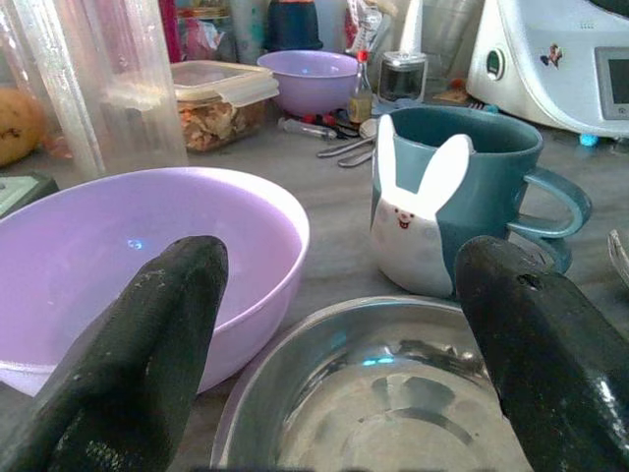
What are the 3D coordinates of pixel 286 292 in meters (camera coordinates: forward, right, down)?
(0.152, -0.013, 0.023)

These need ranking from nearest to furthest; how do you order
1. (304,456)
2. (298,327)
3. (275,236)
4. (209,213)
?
(304,456) < (298,327) < (275,236) < (209,213)

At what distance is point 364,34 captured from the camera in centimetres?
57.7

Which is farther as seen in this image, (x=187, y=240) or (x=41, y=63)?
(x=41, y=63)

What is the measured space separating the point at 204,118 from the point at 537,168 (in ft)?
1.023

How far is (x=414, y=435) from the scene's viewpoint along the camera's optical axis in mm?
162

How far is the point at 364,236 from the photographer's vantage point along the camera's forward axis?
278 millimetres

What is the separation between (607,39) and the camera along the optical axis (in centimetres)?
43.9

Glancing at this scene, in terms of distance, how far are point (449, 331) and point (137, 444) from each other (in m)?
0.151

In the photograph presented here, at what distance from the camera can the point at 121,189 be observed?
0.706 feet

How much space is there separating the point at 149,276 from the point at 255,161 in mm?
334

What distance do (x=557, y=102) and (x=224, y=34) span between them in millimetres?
442

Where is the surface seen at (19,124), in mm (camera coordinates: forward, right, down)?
(384, -298, -107)

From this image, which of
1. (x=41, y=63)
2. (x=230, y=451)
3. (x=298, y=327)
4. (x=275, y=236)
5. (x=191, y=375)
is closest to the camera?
(x=191, y=375)

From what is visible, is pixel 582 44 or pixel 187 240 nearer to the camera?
pixel 187 240

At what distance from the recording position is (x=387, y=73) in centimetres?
55.5

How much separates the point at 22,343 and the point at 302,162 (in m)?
0.284

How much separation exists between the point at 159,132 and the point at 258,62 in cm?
24.6

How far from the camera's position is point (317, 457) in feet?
0.496

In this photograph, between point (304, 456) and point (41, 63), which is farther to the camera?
point (41, 63)

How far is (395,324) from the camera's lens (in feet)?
0.611

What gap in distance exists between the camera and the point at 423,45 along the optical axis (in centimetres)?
61.6

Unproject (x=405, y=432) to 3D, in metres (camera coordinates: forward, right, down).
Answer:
(0.163, 0.035, 0.082)
